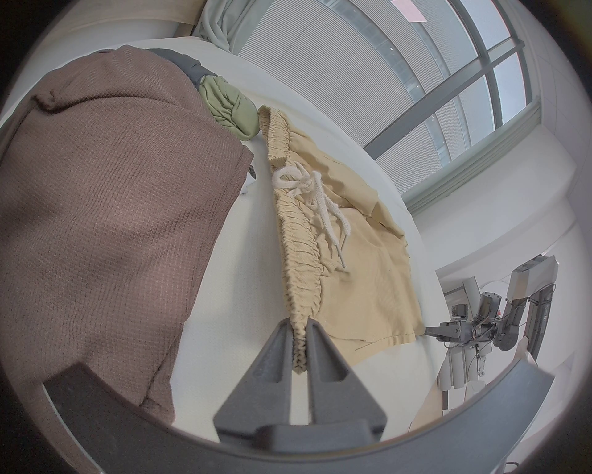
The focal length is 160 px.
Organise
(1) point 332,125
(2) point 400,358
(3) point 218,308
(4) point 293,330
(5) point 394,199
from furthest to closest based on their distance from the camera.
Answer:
(5) point 394,199, (1) point 332,125, (2) point 400,358, (3) point 218,308, (4) point 293,330

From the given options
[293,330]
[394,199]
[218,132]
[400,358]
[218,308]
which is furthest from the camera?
[394,199]

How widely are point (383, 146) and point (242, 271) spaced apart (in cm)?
154.4

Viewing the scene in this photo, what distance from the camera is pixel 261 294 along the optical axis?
127 millimetres

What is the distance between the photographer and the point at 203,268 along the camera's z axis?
103 millimetres

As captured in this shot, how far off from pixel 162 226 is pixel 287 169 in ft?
0.372

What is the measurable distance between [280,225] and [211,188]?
0.063 m

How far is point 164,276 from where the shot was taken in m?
0.077

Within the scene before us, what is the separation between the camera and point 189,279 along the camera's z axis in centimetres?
8.8

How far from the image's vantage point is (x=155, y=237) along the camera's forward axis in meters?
0.080

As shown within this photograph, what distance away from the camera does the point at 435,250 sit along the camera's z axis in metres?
1.524

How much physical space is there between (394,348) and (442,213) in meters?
2.098

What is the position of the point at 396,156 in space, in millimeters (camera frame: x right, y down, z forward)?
(951, -763, 1259)

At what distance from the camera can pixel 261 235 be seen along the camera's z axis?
15.4cm

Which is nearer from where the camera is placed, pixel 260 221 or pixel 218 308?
pixel 218 308

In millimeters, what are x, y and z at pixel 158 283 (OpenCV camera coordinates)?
(-79, 26, 73)

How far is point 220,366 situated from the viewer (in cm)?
8.1

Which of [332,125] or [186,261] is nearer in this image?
[186,261]

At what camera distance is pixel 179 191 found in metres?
0.095

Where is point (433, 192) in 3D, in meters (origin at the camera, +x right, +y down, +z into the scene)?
(1.542, -0.511, 1.419)

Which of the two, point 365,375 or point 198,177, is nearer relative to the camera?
point 198,177

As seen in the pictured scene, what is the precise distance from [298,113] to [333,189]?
0.388 m

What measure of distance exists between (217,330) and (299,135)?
0.231 metres
